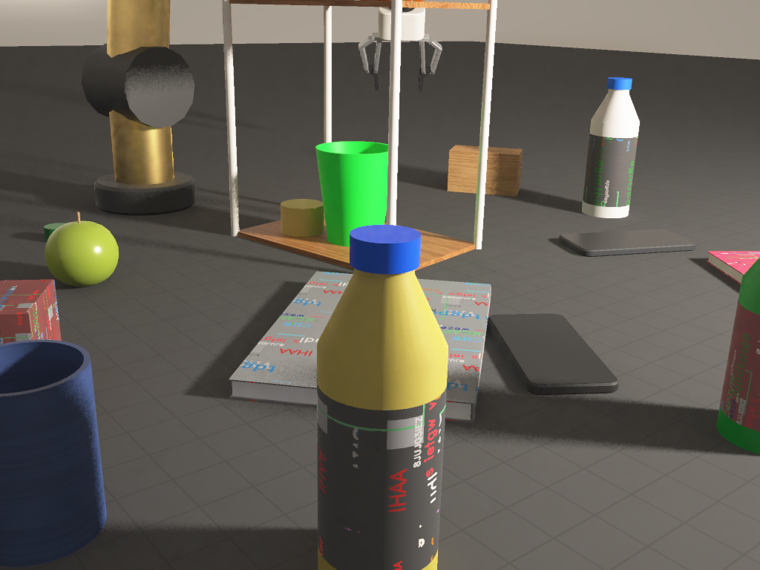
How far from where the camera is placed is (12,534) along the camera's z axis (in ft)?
1.257

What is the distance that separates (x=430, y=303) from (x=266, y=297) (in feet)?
0.514

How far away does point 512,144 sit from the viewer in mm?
1639

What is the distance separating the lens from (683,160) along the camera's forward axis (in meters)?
1.499

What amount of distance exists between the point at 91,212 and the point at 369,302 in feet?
2.633

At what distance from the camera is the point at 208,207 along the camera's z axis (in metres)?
1.081

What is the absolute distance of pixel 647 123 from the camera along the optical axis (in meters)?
1.989

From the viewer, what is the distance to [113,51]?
3.275 feet

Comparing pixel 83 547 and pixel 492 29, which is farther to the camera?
pixel 492 29

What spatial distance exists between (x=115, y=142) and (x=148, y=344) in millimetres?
477

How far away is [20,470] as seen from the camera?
37.3 centimetres

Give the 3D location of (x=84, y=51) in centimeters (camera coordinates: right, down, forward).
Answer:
(-156.6, -123.6, 429.5)

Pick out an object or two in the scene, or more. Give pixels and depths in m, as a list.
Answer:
- cylinder (302, 217): 0.924 m

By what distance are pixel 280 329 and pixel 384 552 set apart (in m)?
0.307

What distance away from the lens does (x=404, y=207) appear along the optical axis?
110.4cm

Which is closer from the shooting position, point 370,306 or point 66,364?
point 370,306

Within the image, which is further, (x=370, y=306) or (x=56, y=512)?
(x=56, y=512)

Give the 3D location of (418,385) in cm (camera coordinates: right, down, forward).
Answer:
(1.6, 4.2, 33.6)
